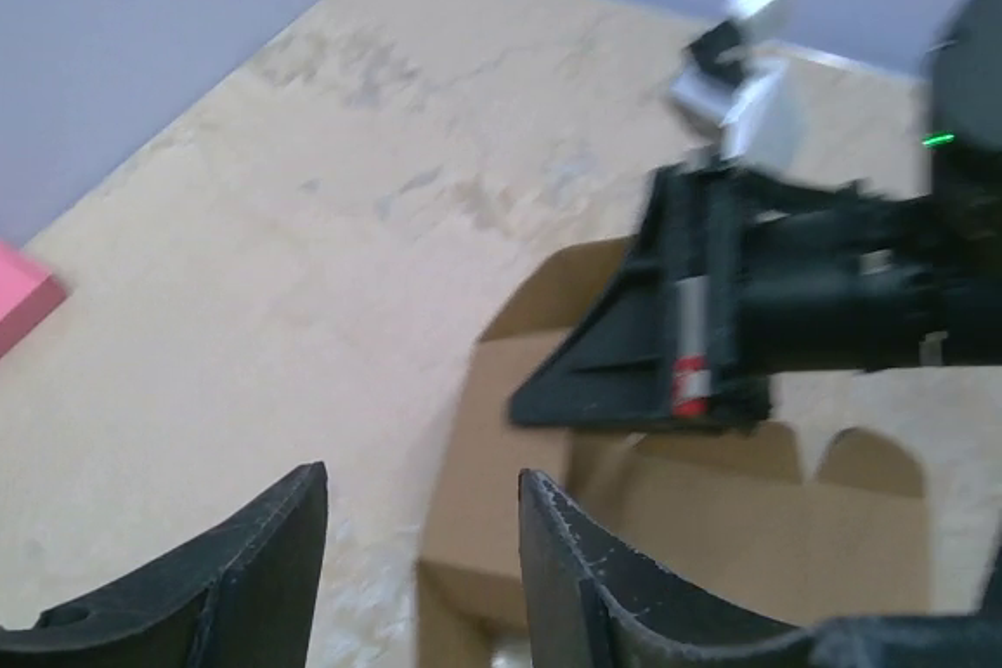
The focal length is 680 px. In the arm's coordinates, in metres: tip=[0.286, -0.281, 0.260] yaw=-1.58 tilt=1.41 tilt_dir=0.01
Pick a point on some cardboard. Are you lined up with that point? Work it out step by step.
Cardboard: at (800, 549)
Where the gripper would land if it went straight down: (505, 666)
Error right in the picture ~ 0.164 m
Error up in the picture ~ 0.056 m
Picture right, in the arm's axes = (cos(yaw), sin(yaw)) = (cos(-1.58), sin(-1.58)) = (-0.009, -1.000)
Picture up, in the arm's axes = (-sin(yaw), cos(yaw)) = (1.000, -0.009)
Move = error right * picture right + error up * picture up = 0.164 * (-0.009, -1.000) + 0.056 * (1.000, -0.009) = (0.055, -0.165) m
New position = tip + move = (0.286, -0.281) + (0.055, -0.165) = (0.341, -0.446) m
Distance to move = sqrt(0.055**2 + (-0.165)**2) = 0.174 m
Lined up (within 0.02 m)? 0.174 >= 0.02, so no
